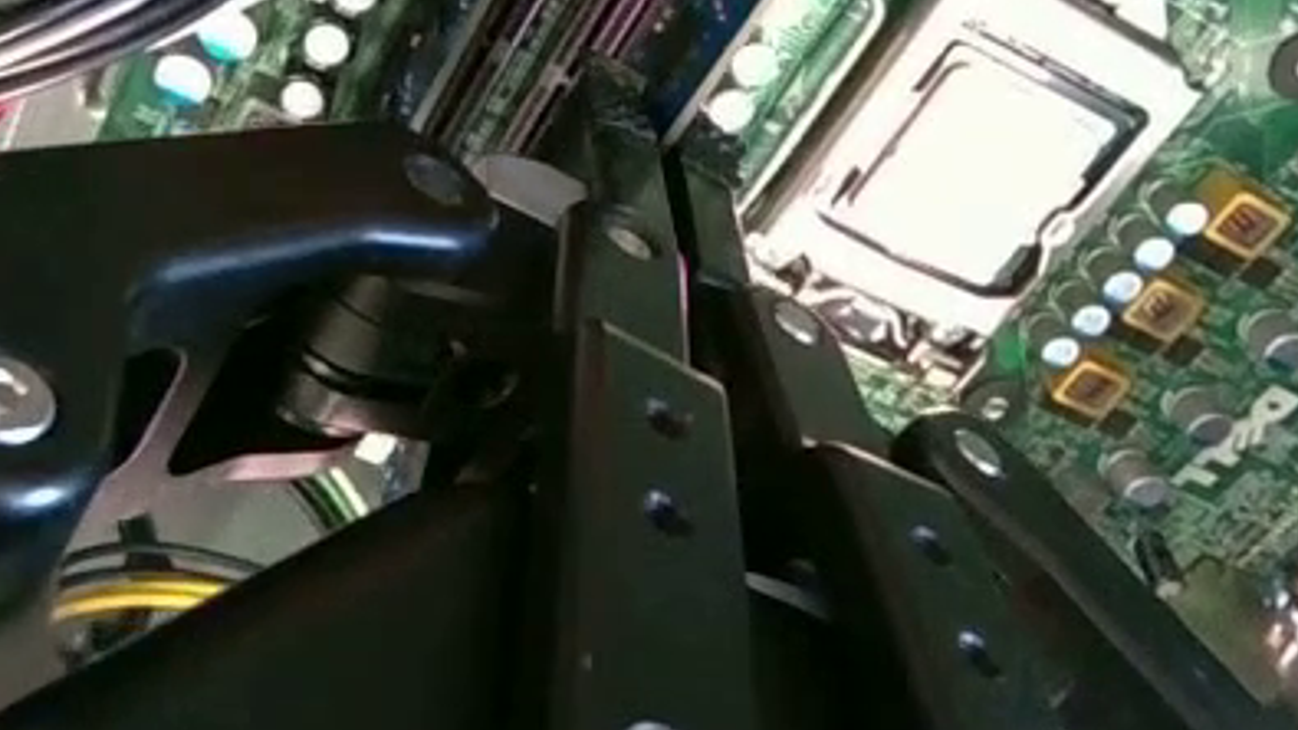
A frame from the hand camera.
Measured across, the processor socket comes to 5.5 cm.
